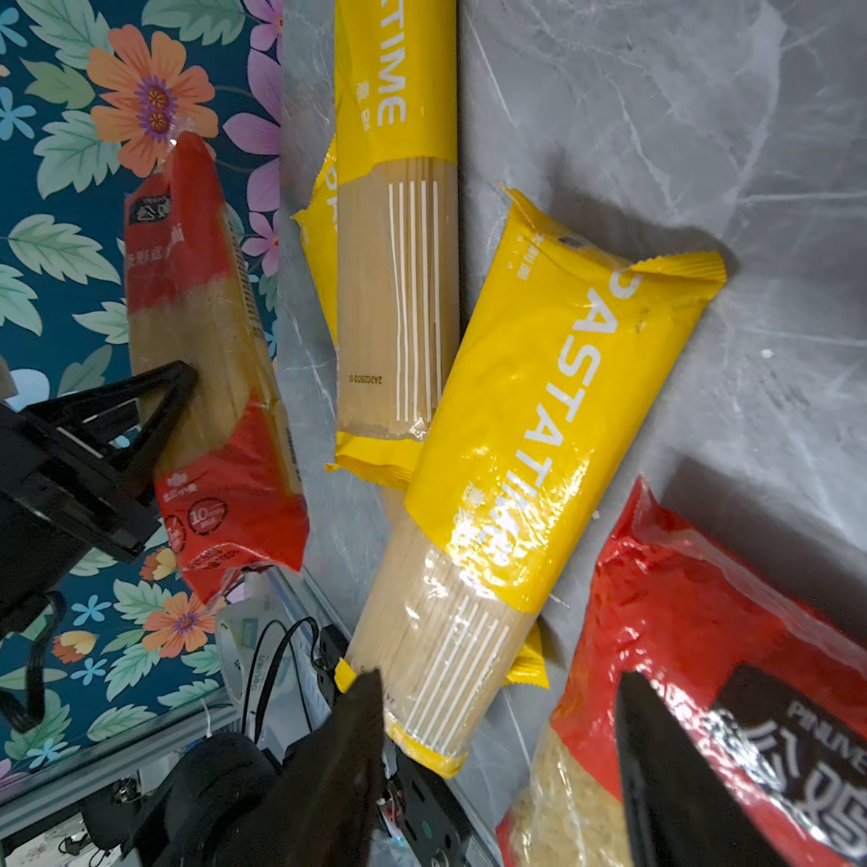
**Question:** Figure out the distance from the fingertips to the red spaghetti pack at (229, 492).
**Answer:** 229 millimeters

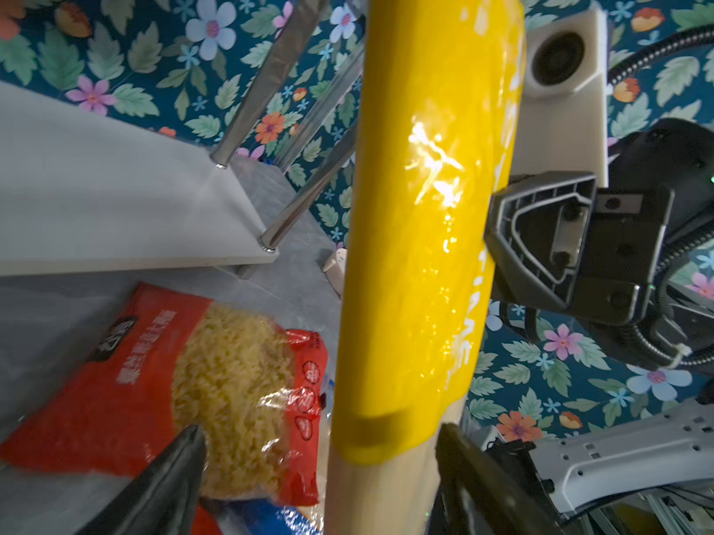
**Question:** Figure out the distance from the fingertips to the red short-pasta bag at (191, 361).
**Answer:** 185 millimeters

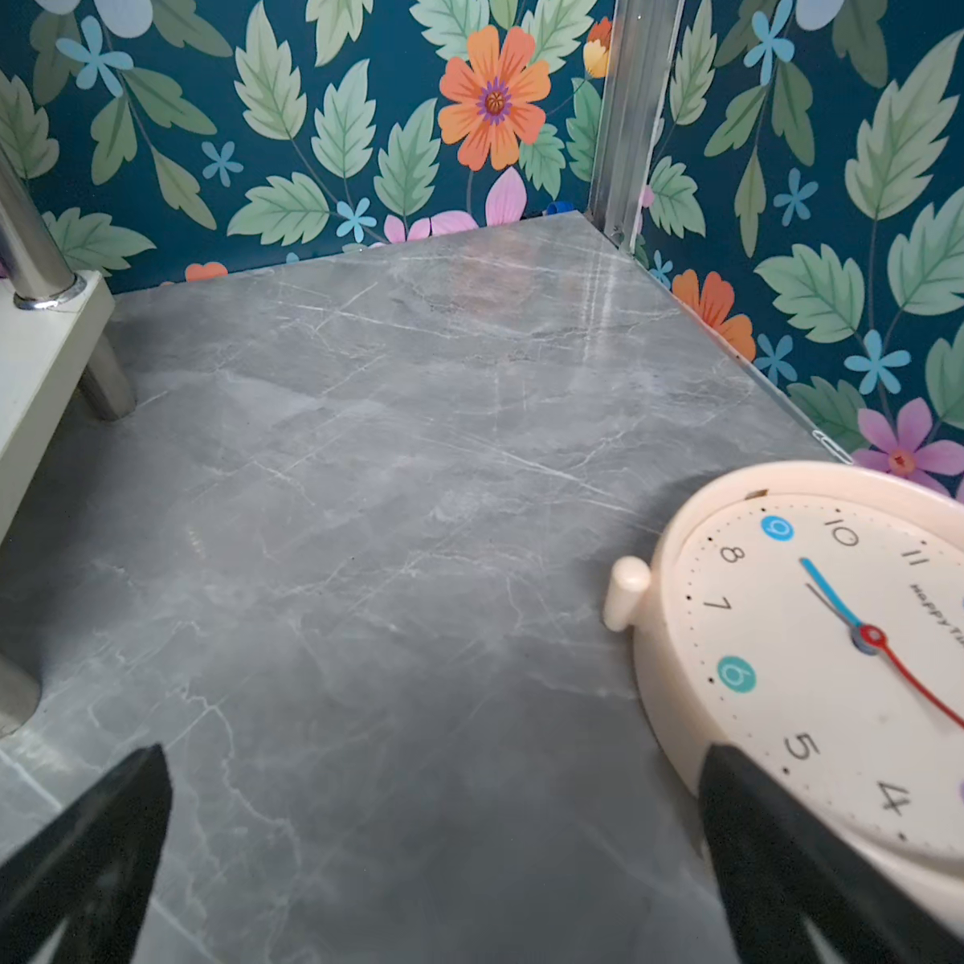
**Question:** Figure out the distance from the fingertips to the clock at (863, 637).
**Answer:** 141 millimeters

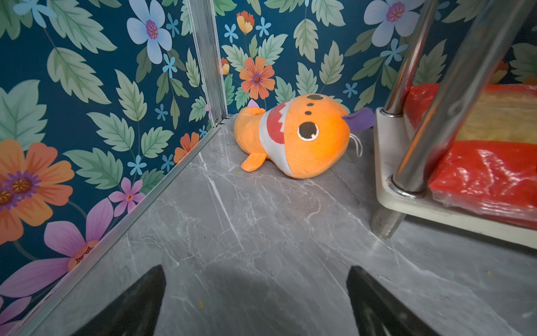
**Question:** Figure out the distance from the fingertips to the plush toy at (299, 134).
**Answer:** 170 millimeters

